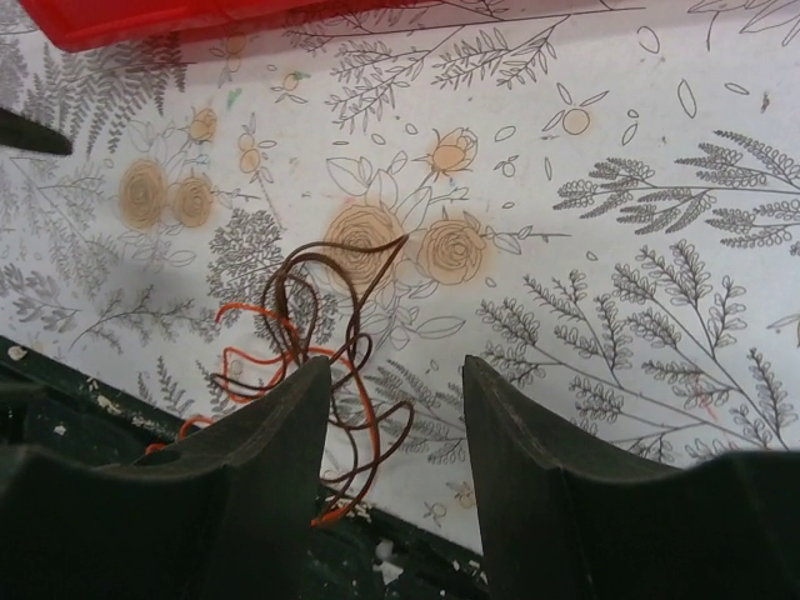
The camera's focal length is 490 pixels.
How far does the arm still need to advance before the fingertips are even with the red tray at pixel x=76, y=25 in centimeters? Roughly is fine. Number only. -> 18
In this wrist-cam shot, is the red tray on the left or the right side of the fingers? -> left
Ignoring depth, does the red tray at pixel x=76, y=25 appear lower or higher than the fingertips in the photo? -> higher
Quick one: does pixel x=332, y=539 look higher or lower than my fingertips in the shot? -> lower
